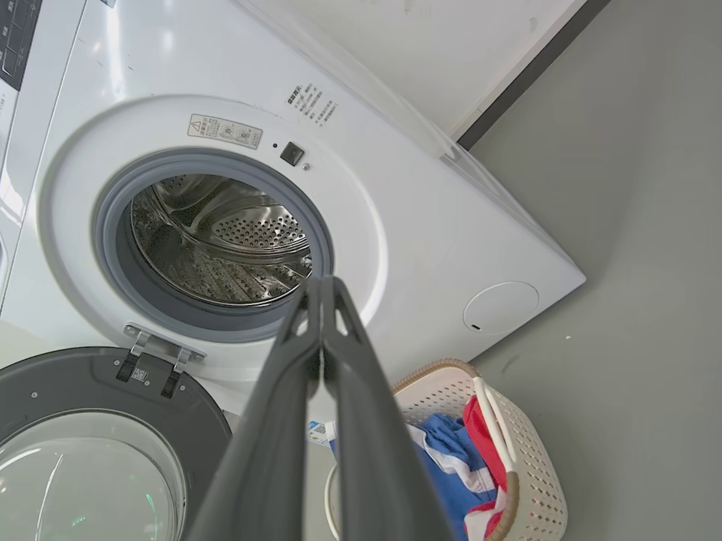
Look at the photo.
1. Which is closest to the camera between the door @ [24, 383] and the spot at pixel [514, 39]?
the door @ [24, 383]
2. Which is closest to the camera between the spot at pixel [676, 460] and the spot at pixel [138, 519]?
the spot at pixel [676, 460]
3. Which is closest to the camera between the spot at pixel [201, 53] and the spot at pixel [614, 228]?
the spot at pixel [201, 53]
4. Which is closest to the camera between the spot at pixel [558, 179] and the spot at pixel [256, 24]?
the spot at pixel [256, 24]
5. Distance between the door @ [24, 383] and the spot at pixel [676, 460] please
Answer in inches. Round it.
33 in
6. What's the length of the vector from the spot at pixel [614, 228] to the spot at pixel [256, 24], in inches? Round it.
23 in
